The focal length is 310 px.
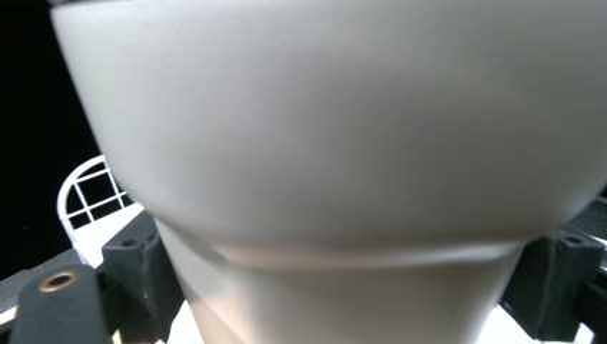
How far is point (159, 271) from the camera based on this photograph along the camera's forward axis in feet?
0.237

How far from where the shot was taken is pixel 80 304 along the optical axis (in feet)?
0.188

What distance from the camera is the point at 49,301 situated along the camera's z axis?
0.058m

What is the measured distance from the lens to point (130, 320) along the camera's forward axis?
0.234 feet

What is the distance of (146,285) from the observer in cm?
6.9

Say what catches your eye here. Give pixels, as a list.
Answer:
- cup [337,144]
